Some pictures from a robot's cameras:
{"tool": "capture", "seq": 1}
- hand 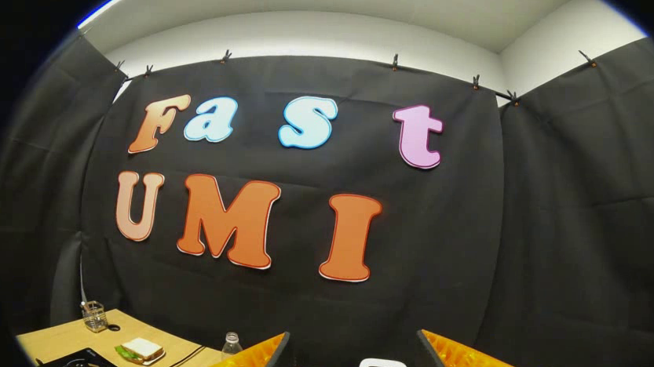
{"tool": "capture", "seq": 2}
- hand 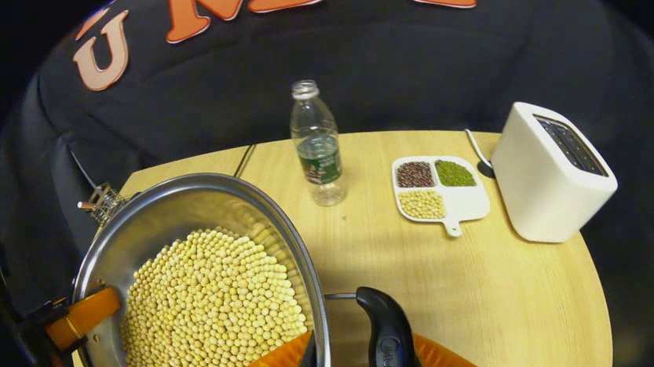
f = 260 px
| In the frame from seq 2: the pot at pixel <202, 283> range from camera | 7.6 in |
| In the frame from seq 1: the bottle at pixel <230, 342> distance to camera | 17.0 in |
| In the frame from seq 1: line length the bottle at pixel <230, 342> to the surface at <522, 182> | 43.4 in |
